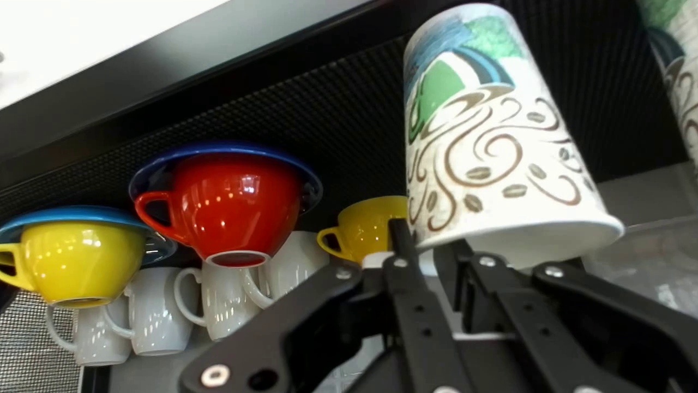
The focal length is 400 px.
I want to know how far the spot at pixel (x=414, y=194) is from the camera. [cm] Answer: Approximately 17 cm
Find the depth of the spot at pixel (x=114, y=112). [cm] Answer: Approximately 23 cm
How much distance separates the camera from the paper cup located at (x=485, y=131), in cm? Answer: Approximately 15 cm
The red cup located at (x=231, y=208) — depth, in cm? Answer: Approximately 26 cm
nearer the camera? the spot at pixel (x=331, y=179) or the spot at pixel (x=458, y=182) Answer: The spot at pixel (x=458, y=182)
Distance between the paper cup located at (x=485, y=131) and the red cup located at (x=231, y=208) please
[cm] Answer: Approximately 17 cm
